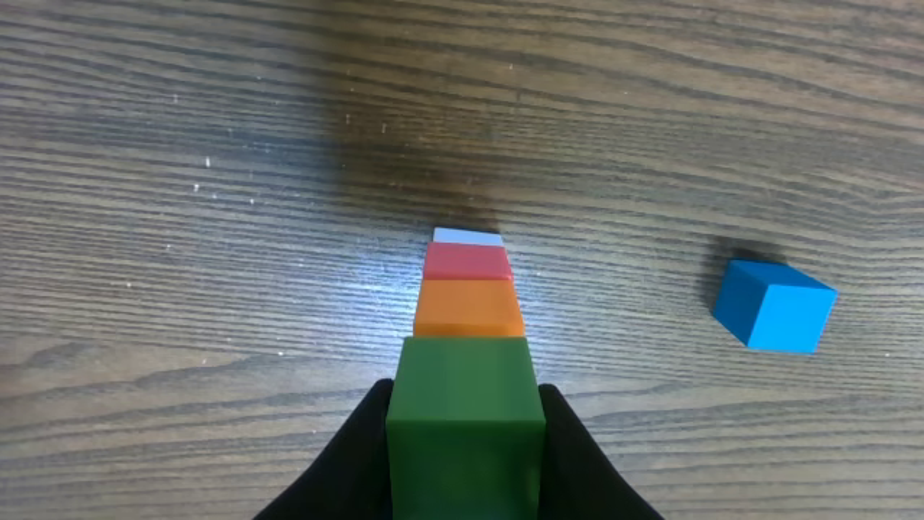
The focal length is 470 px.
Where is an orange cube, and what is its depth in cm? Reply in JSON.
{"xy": [469, 308], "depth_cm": 11.8}
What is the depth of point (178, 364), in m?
0.20
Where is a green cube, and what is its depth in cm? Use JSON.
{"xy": [465, 426], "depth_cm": 8.0}
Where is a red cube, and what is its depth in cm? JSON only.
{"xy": [468, 262], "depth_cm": 14.2}
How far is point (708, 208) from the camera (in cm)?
18.1
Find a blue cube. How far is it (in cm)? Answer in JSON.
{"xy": [776, 306], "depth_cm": 16.7}
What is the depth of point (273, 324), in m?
0.19
